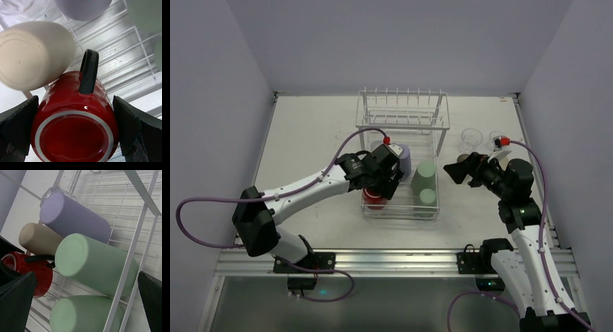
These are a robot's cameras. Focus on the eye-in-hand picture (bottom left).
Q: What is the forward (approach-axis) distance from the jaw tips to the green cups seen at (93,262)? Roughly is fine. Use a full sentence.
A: The approach-axis offset between the TCP and the green cups seen at (93,262) is 0.05 m.
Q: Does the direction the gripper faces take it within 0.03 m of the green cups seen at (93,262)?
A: nope
